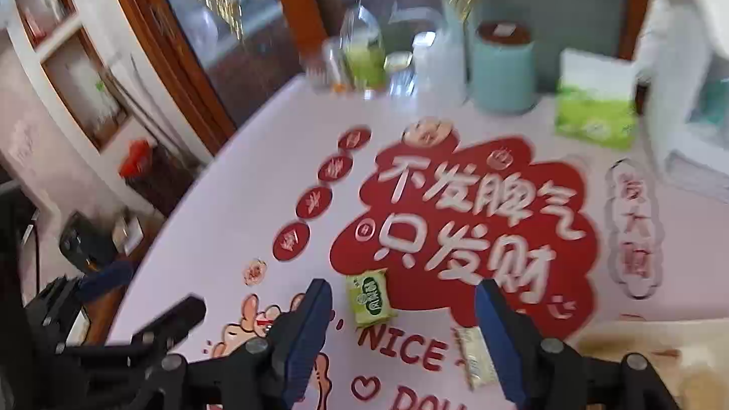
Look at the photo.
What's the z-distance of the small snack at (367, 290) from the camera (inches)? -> 13 inches, roughly.
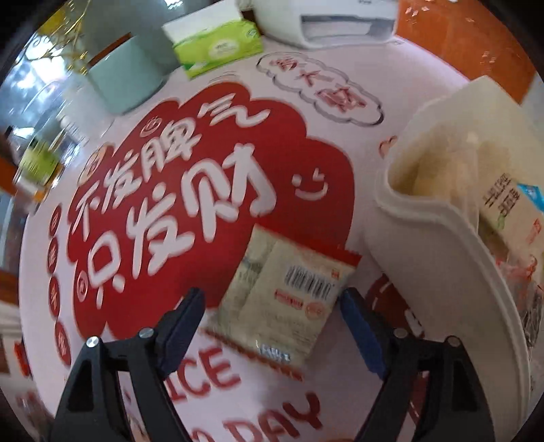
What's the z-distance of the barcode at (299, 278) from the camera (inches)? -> 4 inches, roughly.
